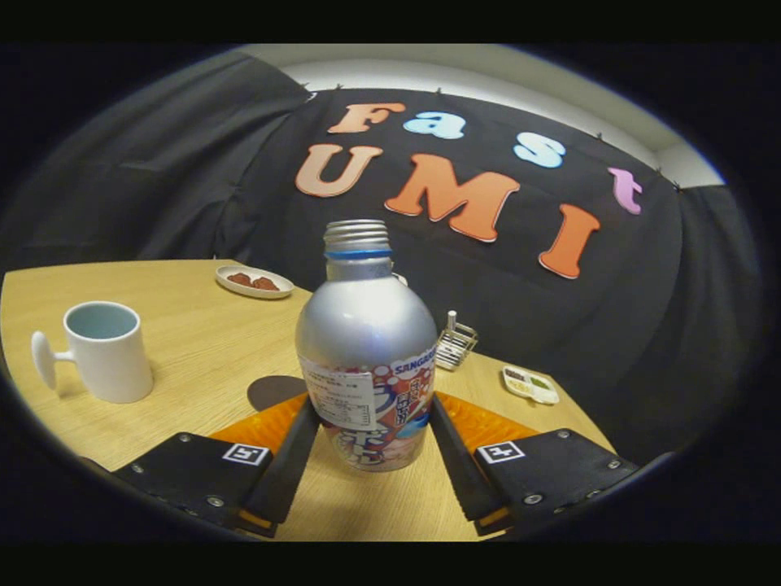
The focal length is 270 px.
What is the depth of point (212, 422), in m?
0.20
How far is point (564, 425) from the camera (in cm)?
40.1
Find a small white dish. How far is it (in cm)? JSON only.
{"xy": [530, 384], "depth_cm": 55.4}
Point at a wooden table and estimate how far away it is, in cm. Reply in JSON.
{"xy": [204, 341], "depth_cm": 32.7}
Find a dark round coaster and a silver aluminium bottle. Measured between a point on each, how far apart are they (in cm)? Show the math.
Dark round coaster: pixel (271, 391), depth ~ 28.3 cm
Silver aluminium bottle: pixel (368, 325), depth ~ 10.1 cm
Gap across the image ~ 15.7 cm
Depth gap = 28.3 - 10.1 = 18.2 cm
Distance = sqrt(gap across the image**2 + depth gap**2) = sqrt(15.7**2 + 18.2**2) = 24.0 cm
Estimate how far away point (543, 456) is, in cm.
6.2
